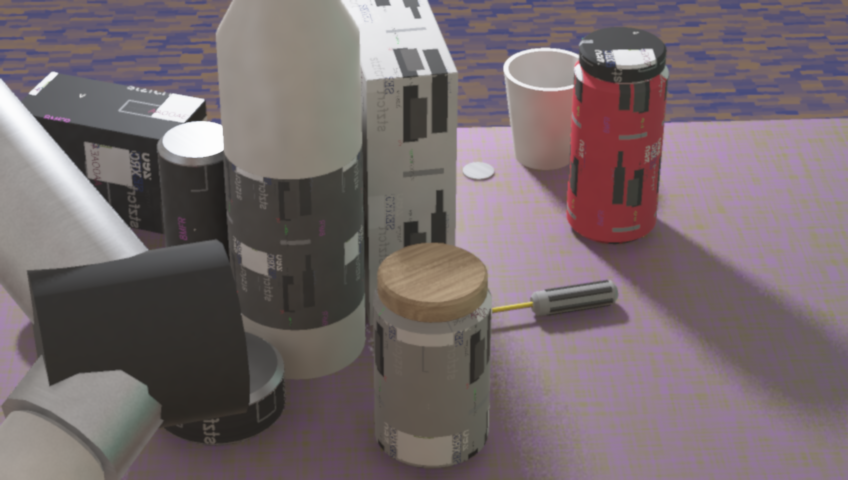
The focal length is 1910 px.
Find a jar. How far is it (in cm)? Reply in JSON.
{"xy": [432, 355], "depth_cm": 112.9}
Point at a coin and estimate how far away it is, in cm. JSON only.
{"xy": [478, 171], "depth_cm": 147.5}
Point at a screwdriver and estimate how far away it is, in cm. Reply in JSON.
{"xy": [568, 298], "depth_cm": 131.3}
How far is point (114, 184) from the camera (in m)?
1.393
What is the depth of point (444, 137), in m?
1.237
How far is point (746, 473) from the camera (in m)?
1.182
